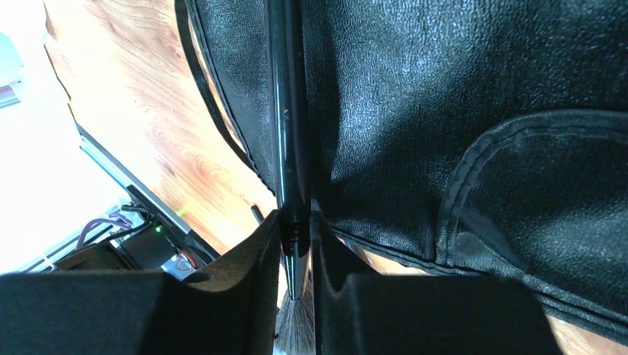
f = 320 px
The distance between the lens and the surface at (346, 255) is 0.089m.
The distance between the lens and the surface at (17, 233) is 0.600m.
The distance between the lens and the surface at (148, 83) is 0.229m.
